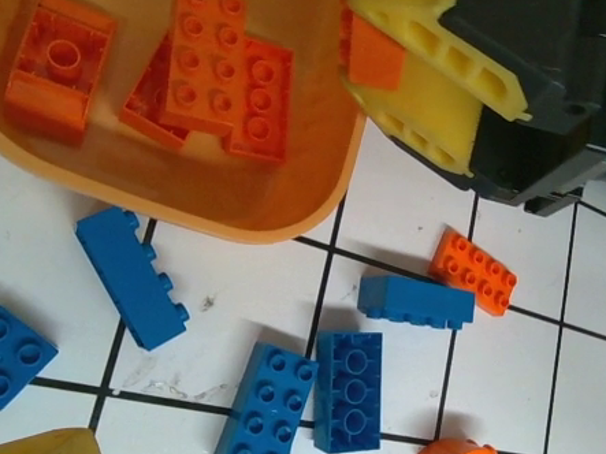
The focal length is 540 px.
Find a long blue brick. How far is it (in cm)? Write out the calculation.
Location: (137, 290)
Edge pixels: (99, 213), (168, 339)
Size in the image = sqrt((168 - 99)^2 + (339 - 213)^2) = 144 px
Real size: about 6.2 cm
Depth = focal length * real size / size in the image = 540 * 6.2 / 144 = 23.2 cm
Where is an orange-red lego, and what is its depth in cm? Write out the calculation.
Location: (55, 74)
Edge pixels: (39, 131), (76, 3)
Size in the image = sqrt((76 - 39)^2 + (131 - 3)^2) = 133 px
Real size: about 6.1 cm
Depth = focal length * real size / size in the image = 540 * 6.1 / 133 = 24.8 cm
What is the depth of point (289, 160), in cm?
29.7
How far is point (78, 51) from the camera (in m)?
0.240
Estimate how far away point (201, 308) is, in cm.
27.9
